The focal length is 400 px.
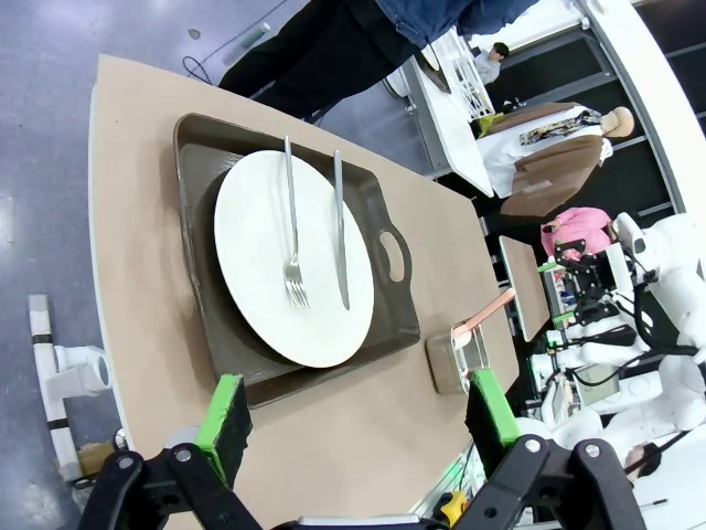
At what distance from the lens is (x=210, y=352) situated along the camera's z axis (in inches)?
12.45

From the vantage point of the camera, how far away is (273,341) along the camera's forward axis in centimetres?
37.1

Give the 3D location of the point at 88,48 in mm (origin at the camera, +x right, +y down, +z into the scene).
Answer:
(-997, -845, 1115)

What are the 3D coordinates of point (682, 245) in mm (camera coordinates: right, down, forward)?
(571, -44, 523)

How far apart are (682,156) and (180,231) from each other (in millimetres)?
4592

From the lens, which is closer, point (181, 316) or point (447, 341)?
point (181, 316)

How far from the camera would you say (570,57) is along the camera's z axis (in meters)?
3.577

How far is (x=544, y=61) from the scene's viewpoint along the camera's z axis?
3746 mm

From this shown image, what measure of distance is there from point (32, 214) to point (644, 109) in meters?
4.881

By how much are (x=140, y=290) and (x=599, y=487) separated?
326 mm

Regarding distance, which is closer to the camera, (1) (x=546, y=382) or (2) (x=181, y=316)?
(2) (x=181, y=316)

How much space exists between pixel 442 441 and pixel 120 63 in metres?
0.716

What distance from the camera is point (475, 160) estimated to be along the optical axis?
5.394ft

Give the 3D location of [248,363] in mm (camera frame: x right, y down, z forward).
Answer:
(-99, 89, 370)

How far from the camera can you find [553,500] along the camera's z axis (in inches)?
3.60

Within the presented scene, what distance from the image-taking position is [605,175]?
3696 mm

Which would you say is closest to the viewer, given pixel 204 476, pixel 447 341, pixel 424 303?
pixel 204 476

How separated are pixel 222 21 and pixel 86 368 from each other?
1.864m

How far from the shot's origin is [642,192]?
11.378 ft

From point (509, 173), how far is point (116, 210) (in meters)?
2.057

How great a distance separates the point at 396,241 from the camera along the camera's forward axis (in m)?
0.696

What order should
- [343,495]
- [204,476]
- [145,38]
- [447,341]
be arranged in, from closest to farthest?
1. [204,476]
2. [343,495]
3. [447,341]
4. [145,38]

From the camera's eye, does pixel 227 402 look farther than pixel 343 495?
No
